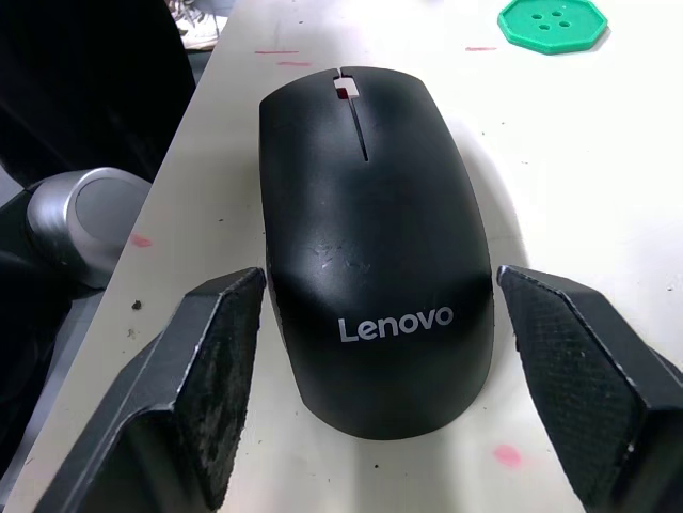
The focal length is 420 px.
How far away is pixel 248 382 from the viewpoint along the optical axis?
87 mm

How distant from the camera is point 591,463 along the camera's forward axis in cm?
6.6

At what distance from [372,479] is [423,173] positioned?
3.17 inches

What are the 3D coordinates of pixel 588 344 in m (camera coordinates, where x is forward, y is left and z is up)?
(0.066, -0.039, -0.015)

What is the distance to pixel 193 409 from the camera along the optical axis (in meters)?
0.061

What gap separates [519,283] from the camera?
97 mm

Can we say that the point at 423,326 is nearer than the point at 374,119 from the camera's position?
Yes

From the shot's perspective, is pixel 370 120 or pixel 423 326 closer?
pixel 423 326

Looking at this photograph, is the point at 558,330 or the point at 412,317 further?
the point at 412,317

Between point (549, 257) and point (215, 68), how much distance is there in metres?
0.179

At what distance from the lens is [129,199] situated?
0.318 metres

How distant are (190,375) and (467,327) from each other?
6.6 centimetres

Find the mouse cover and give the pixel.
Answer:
(375, 242)

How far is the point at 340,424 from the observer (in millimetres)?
107

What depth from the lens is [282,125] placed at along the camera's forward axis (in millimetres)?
134

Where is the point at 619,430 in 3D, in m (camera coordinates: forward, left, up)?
(0.061, -0.041, -0.026)

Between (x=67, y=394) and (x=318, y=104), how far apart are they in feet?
0.373

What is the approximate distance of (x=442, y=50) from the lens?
0.687ft
